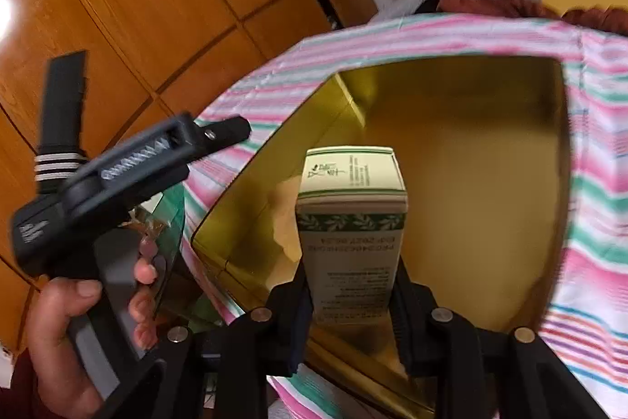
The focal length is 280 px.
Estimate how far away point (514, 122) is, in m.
0.22
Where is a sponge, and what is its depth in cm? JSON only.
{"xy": [284, 215], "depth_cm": 27.9}
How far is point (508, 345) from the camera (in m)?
0.06
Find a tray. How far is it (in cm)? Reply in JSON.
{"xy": [448, 83], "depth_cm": 27.1}
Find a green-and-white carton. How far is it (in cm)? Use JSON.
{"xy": [352, 215], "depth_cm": 7.8}
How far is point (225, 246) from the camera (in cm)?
26.8
